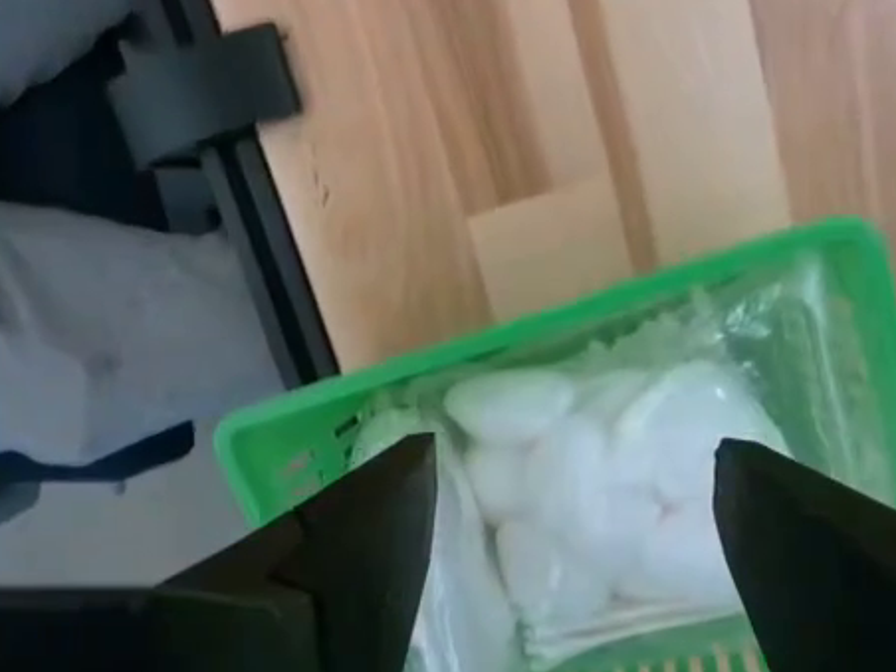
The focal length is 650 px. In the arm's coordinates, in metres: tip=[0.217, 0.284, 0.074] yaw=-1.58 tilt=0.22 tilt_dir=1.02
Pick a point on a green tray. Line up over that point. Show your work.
Green tray: at (282, 443)
Spot straight below the gripper: (594, 391)
Offset right in the picture ≈ -0.076 m
Offset up in the picture ≈ -0.018 m
Picture right, in the arm's axes = (cos(yaw), sin(yaw)) = (cos(-1.58), sin(-1.58)) = (-0.009, -1.000)
Picture up, in the arm's axes = (-sin(yaw), cos(yaw)) = (1.000, -0.009)
Move = offset right × picture right + offset up × picture up = -0.076 × (-0.009, -1.000) + (-0.018) × (1.000, -0.009) = (-0.017, 0.076) m
Goal = tip + move = (0.217, 0.284) + (-0.017, 0.076) = (0.200, 0.360) m
Distance to move = √((-0.017)² + 0.076²) = 0.078 m
Already lined up (within 0.02 m)? 0.078 ≥ 0.02, so no
